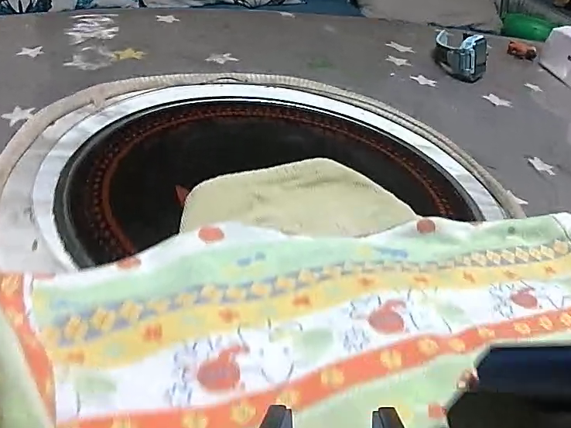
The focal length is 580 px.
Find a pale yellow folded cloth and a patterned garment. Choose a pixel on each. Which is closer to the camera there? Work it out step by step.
Pale yellow folded cloth: pixel (299, 200), depth: about 29.8 cm
Patterned garment: pixel (299, 333), depth: about 20.3 cm
Depths: 20.3 < 29.8
Answer: patterned garment
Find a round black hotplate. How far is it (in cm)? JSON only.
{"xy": [142, 154], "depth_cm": 32.1}
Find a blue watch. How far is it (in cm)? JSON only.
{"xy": [462, 54], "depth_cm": 51.5}
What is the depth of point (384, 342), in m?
0.207
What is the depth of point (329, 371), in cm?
19.3
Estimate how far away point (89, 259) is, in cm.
24.4
